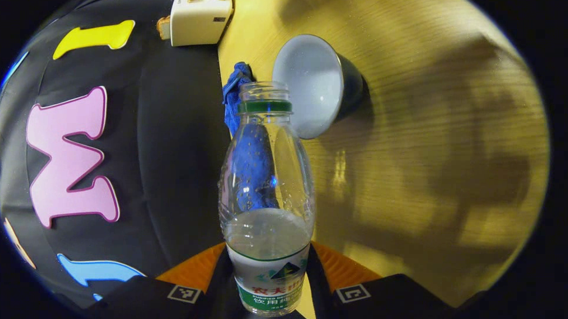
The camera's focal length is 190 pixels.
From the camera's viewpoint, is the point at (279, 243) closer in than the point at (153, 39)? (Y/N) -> Y
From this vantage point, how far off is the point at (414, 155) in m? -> 0.103 m or so.
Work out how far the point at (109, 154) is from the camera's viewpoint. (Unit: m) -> 0.258 m, roughly.
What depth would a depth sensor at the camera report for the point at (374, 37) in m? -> The point at (374, 37) sits about 0.105 m away.
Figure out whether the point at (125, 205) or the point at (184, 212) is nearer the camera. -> I'd say the point at (125, 205).
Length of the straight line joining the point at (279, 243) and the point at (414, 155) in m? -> They're about 0.105 m apart.
